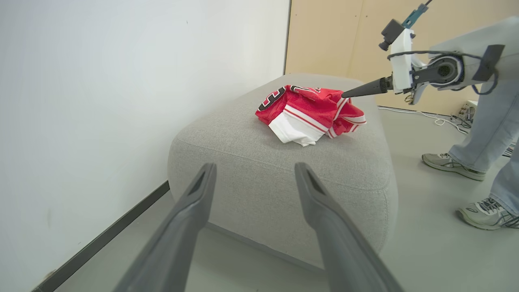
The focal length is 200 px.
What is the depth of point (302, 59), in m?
1.632
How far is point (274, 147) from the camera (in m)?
0.414
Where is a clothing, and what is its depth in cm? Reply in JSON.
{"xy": [305, 112], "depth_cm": 39.8}
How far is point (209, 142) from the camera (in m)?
0.447
